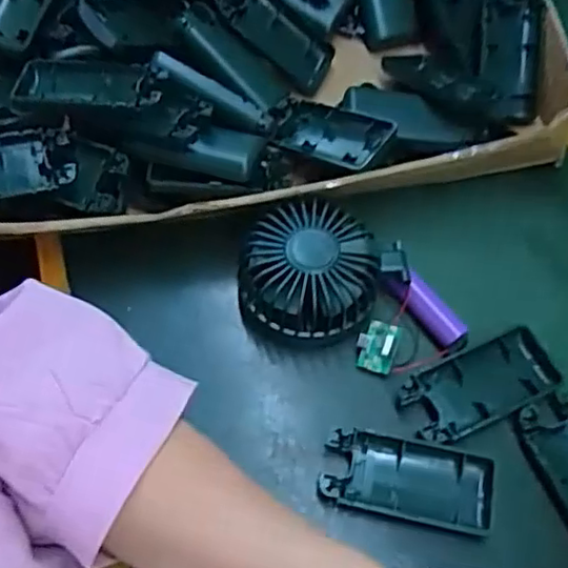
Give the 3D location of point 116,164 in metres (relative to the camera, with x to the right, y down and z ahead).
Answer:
(-0.106, -0.075, 0.424)

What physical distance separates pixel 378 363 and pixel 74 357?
18.9 cm

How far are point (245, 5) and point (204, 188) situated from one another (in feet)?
0.511

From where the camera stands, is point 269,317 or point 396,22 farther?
point 396,22

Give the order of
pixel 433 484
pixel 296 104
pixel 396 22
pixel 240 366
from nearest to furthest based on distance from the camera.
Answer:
1. pixel 433 484
2. pixel 240 366
3. pixel 296 104
4. pixel 396 22

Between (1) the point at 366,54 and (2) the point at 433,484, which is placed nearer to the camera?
(2) the point at 433,484

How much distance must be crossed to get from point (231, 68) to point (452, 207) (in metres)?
0.184

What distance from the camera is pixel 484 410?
39.9cm

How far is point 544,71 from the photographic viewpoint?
512 millimetres

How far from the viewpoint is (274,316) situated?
0.412 meters

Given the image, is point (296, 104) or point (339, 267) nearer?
point (339, 267)

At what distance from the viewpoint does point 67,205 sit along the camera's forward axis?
0.420 meters

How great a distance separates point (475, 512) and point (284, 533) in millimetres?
143

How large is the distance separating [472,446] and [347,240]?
13.9cm

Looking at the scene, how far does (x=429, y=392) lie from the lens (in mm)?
408

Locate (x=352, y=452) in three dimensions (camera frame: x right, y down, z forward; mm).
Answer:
(39, 97, 384)

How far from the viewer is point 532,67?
20.21 inches

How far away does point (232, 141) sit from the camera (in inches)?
17.80

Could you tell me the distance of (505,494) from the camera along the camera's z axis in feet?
1.248

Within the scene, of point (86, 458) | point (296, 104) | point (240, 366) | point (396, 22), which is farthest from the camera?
point (396, 22)

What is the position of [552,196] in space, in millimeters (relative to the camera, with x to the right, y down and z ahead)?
(187, -60, 492)

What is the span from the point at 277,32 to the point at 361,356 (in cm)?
25.6

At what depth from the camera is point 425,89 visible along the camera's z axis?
19.21 inches
